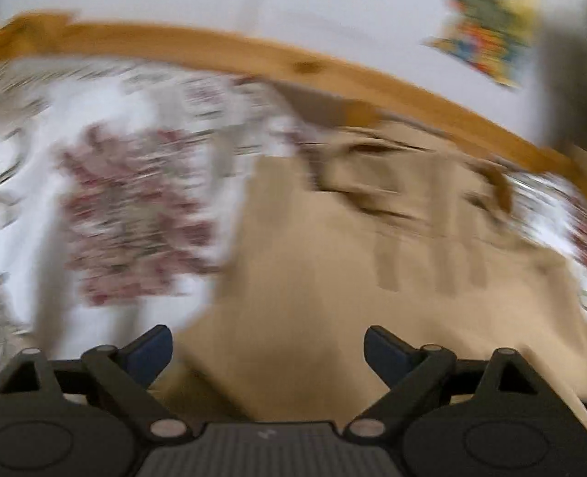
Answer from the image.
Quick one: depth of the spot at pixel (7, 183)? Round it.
0.17 metres.
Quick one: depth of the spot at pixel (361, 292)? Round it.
0.31 metres.
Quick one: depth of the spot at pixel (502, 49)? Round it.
0.51 metres.
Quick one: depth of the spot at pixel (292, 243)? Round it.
0.33 metres.
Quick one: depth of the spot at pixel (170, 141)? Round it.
0.31 metres.
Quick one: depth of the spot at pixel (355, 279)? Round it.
0.32 metres.
